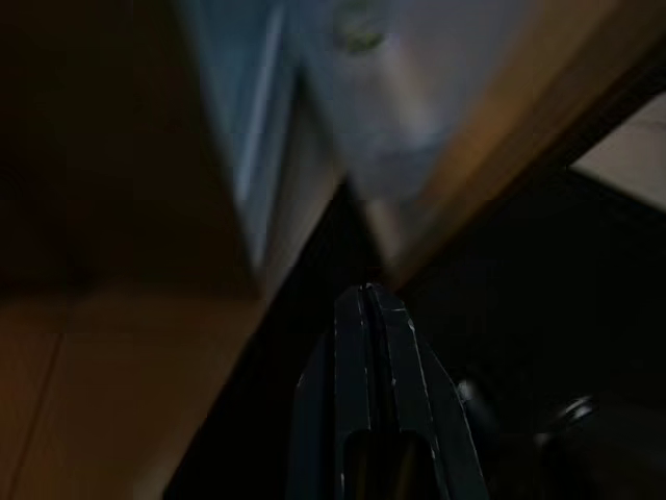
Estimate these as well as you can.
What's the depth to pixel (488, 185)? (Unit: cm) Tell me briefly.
Maybe 33.8 cm.
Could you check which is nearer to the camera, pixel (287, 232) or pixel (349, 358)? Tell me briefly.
pixel (349, 358)
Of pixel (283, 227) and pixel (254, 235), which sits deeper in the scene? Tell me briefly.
It would be pixel (283, 227).
